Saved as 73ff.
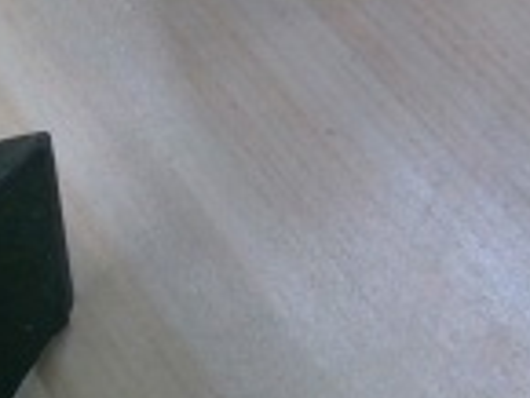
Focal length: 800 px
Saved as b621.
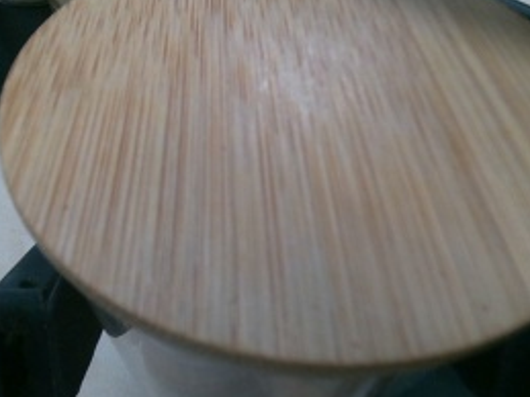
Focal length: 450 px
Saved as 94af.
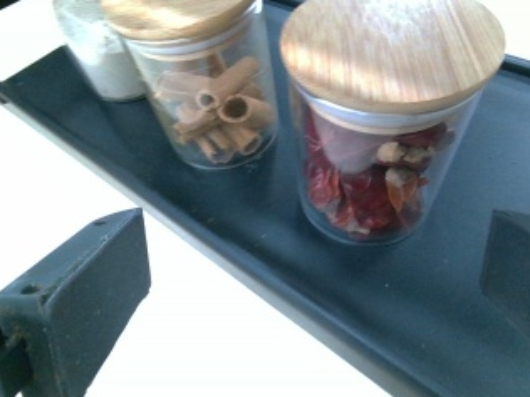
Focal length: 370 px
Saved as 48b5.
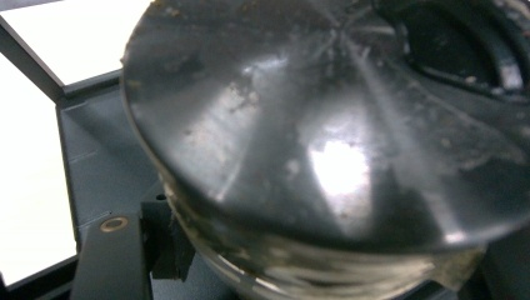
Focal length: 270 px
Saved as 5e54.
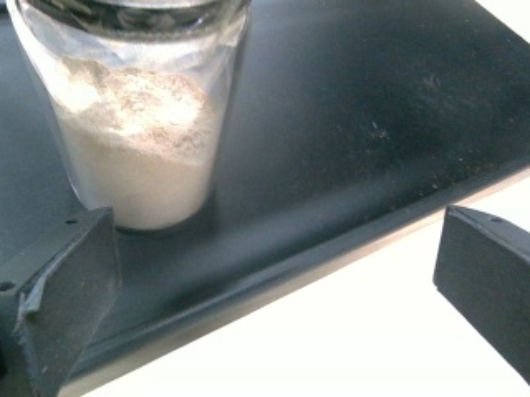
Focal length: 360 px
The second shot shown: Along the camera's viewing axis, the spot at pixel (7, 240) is 15.8 centimetres out.
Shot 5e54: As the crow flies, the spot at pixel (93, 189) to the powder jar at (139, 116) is 4.6 centimetres.
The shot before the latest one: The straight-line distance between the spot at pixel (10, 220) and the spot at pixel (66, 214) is 3.1 centimetres.
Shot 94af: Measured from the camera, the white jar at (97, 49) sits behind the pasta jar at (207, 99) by 4.6 centimetres.
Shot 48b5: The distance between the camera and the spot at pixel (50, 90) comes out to 16.3 centimetres.
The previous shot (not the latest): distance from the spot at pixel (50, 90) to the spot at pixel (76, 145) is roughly 4.0 centimetres
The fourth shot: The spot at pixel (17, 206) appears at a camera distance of 14.5 centimetres.
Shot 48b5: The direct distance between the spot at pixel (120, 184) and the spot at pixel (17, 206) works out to 5.7 centimetres.
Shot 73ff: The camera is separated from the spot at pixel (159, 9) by 11.7 centimetres.
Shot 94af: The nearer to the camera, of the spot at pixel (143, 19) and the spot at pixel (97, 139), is the spot at pixel (143, 19).
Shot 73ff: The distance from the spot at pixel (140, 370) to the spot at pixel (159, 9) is 5.1 centimetres.
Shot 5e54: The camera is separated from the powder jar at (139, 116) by 8.9 centimetres.
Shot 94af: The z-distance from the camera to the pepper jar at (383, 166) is 12.5 centimetres.
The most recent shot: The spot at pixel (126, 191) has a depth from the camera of 11.7 centimetres.
